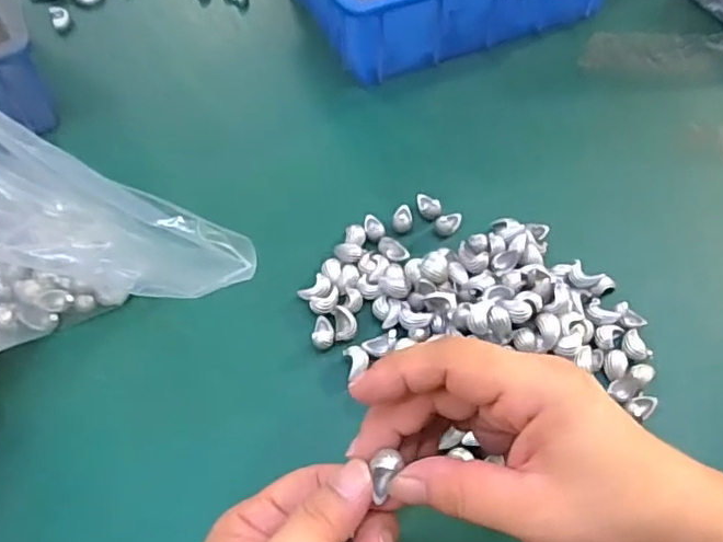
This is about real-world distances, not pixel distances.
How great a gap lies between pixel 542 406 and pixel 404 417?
5.4cm

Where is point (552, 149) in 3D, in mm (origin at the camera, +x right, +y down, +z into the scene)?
(137, -85, 445)

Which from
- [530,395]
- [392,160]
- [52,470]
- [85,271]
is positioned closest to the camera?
[530,395]

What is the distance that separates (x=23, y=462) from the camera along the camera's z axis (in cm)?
33.3

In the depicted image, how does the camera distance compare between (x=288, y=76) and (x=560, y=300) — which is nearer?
(x=560, y=300)

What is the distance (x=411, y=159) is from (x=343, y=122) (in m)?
0.061

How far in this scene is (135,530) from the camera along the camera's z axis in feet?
1.025

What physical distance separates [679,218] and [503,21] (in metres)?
0.199

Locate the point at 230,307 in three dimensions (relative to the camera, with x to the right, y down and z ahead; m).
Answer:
(-0.077, 0.023, 0.382)

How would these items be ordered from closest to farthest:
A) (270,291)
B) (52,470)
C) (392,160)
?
(52,470) < (270,291) < (392,160)

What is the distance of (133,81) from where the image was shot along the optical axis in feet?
1.623

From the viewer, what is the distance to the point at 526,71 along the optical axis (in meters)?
0.482

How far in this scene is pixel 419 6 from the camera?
444 mm

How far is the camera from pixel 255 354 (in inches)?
14.34

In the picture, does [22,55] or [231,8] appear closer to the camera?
[22,55]

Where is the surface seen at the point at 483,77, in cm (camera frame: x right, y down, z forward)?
(9.3, -14.3, 47.8)

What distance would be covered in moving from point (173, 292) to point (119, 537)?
14.5cm

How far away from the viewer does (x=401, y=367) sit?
221 mm

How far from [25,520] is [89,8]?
0.407 m

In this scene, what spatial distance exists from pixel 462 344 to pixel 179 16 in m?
0.432

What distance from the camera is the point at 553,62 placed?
0.488 meters

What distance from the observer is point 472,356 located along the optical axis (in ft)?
0.710
